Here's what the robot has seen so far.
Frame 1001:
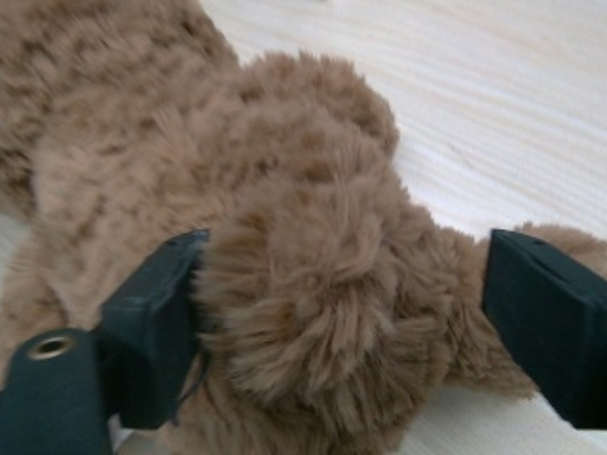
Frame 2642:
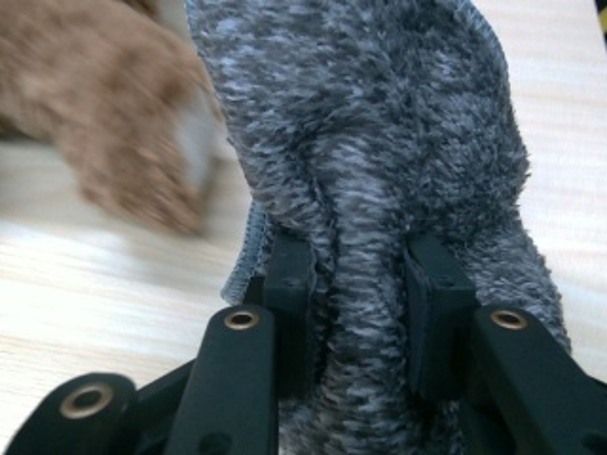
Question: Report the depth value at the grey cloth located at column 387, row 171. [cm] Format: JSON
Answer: {"value_cm": 8.9}

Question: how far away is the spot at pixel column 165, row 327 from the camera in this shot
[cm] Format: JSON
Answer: {"value_cm": 16.5}

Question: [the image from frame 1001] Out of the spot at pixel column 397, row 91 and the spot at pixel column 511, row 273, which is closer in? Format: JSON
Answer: {"value": "spot at pixel column 511, row 273"}

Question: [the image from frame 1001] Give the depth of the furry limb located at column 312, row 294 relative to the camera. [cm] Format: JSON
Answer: {"value_cm": 7.8}

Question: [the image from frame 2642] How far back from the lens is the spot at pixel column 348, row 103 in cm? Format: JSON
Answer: {"value_cm": 8.6}

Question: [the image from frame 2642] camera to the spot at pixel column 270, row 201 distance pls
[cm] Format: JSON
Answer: {"value_cm": 8.9}

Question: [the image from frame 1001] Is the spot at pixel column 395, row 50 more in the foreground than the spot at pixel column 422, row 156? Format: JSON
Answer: {"value": false}

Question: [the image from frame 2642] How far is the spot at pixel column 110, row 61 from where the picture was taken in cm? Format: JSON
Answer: {"value_cm": 16.9}

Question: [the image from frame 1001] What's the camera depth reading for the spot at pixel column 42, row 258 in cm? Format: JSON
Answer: {"value_cm": 14.1}

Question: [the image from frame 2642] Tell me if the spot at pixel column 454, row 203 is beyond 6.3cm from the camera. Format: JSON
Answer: {"value": true}

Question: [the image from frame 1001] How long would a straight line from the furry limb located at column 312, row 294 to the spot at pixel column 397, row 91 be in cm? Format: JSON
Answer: {"value_cm": 24.2}

